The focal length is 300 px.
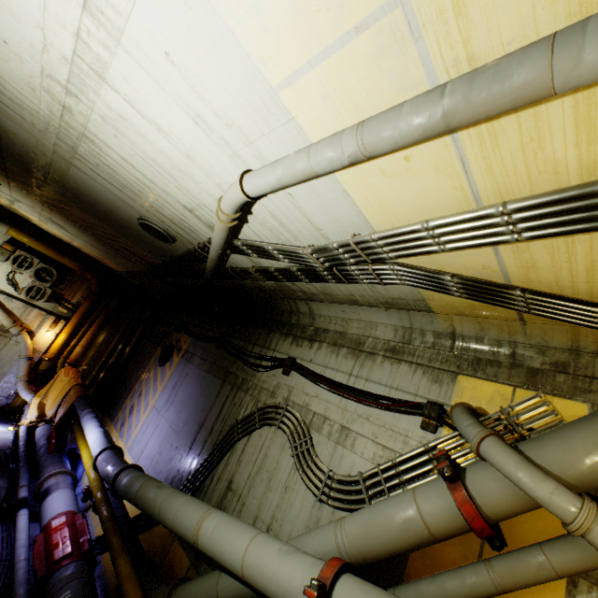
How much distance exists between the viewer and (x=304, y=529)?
14.4ft

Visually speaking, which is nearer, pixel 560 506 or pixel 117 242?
pixel 560 506

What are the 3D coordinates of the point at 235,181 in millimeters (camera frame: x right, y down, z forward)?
(-686, -1275, 3252)

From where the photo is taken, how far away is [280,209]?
3.69 meters

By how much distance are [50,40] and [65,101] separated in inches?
36.2

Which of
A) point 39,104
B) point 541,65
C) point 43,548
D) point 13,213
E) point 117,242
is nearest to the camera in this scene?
point 541,65

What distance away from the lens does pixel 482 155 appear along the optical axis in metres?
2.03

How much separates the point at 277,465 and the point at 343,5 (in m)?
5.81

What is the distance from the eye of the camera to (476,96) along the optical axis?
4.96ft

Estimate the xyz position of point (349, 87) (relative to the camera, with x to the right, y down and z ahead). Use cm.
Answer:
(34, -142, 201)

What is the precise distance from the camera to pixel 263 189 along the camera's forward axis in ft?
9.75

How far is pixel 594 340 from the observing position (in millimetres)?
3244

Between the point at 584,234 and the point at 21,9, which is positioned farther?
the point at 21,9

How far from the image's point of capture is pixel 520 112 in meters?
1.72

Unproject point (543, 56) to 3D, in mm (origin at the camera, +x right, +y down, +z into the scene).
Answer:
(1063, -1055, 1301)

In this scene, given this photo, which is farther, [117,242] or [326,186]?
[117,242]

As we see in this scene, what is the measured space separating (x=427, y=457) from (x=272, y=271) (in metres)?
3.64

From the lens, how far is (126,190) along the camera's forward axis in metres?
5.21

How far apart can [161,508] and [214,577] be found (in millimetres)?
1293

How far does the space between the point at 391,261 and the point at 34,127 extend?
224 inches

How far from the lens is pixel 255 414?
6094mm

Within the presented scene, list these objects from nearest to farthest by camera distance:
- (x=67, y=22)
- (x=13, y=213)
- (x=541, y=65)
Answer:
1. (x=541, y=65)
2. (x=67, y=22)
3. (x=13, y=213)

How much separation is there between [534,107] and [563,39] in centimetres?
47
